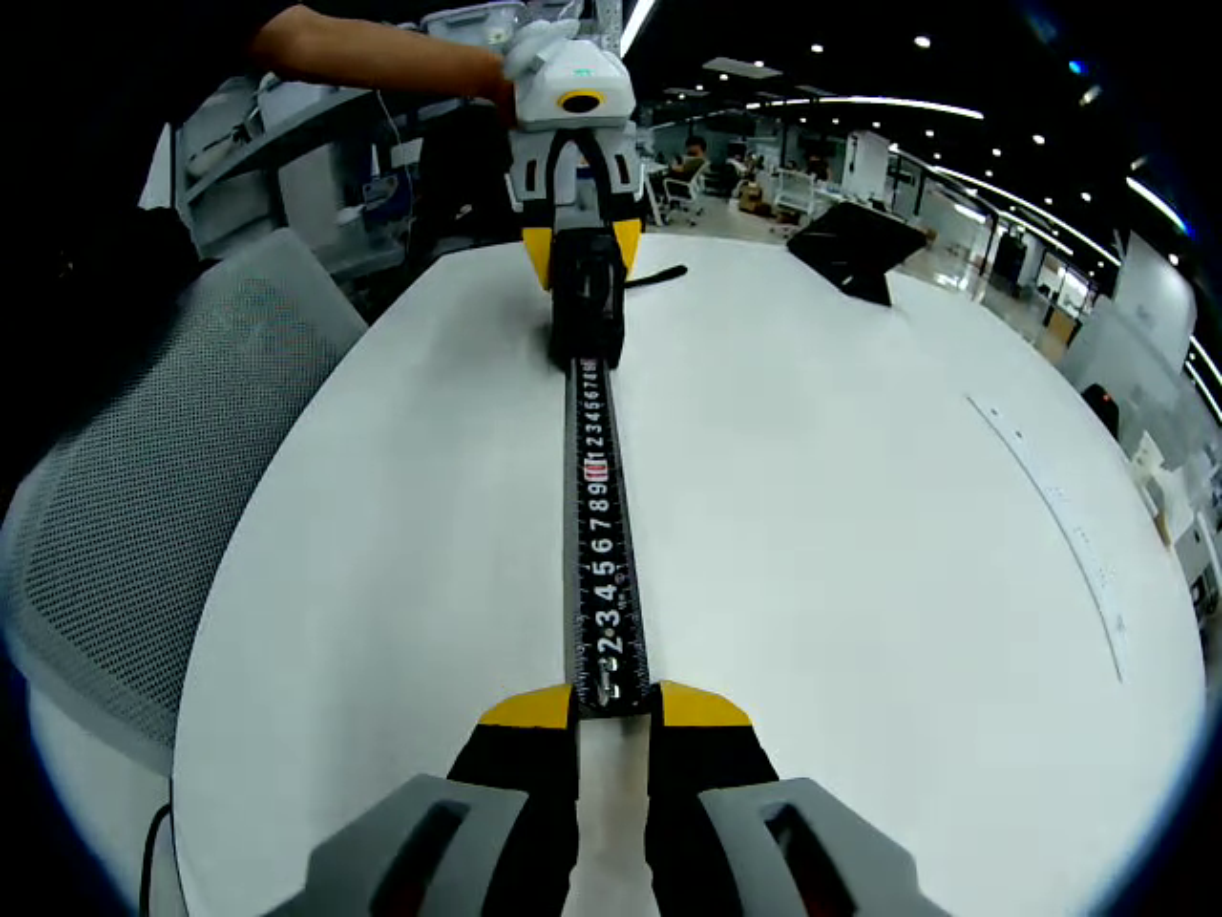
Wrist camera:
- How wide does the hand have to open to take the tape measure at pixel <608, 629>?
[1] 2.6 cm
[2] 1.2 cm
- 1
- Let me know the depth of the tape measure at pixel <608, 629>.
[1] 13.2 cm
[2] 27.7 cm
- 1
